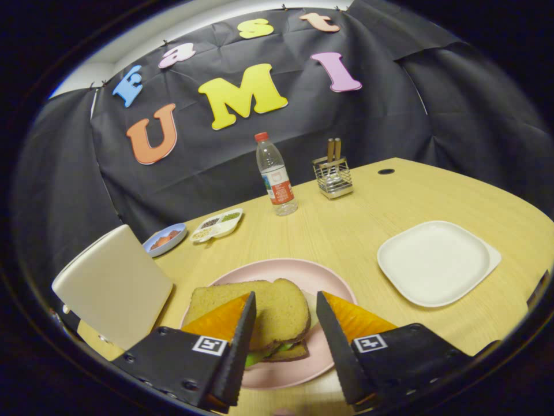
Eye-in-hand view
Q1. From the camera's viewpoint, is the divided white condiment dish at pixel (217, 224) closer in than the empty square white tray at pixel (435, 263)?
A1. nope

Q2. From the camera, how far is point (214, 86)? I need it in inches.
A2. 25.8 inches

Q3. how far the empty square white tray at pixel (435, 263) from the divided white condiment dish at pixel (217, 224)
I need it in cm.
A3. 53.1 centimetres

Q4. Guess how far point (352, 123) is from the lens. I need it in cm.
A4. 71.9 centimetres

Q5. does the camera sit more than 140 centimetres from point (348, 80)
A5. nope

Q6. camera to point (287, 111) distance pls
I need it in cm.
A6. 71.2 centimetres

